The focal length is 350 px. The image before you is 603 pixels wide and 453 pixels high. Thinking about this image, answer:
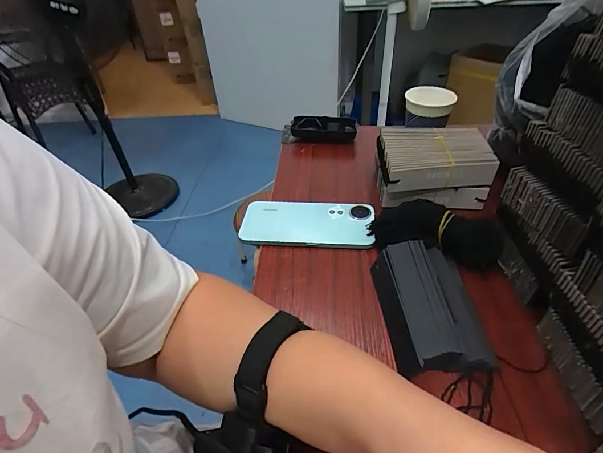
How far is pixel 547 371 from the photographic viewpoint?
28.2 cm

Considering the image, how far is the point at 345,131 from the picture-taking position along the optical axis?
0.565 metres

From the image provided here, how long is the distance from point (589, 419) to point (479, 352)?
0.082m

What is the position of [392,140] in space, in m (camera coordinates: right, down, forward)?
(0.120, -0.112, 0.449)

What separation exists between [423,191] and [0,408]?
16.10 inches

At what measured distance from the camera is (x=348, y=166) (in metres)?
0.730

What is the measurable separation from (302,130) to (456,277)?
342mm

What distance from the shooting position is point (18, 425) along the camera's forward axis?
0.450ft

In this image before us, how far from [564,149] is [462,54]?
1.822m

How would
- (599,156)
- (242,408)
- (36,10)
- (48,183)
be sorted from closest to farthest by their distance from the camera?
1. (48,183)
2. (242,408)
3. (599,156)
4. (36,10)

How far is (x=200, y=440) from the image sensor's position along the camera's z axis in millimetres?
233

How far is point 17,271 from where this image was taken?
157 millimetres

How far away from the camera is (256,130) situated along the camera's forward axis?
239.7 centimetres

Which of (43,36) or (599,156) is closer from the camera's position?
(599,156)

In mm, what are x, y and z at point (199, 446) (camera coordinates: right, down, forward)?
(-66, 145, 231)

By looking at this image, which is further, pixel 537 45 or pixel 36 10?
pixel 36 10

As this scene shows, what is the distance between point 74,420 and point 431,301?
0.873 ft

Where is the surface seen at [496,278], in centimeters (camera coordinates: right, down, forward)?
(20.5, 5.4, 35.9)

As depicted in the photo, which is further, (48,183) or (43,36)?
(43,36)

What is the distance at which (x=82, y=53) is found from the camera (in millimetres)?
1206

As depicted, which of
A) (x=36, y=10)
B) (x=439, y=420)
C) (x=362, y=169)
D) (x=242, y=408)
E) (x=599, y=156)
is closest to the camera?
(x=439, y=420)

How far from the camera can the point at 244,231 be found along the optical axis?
41.2 centimetres
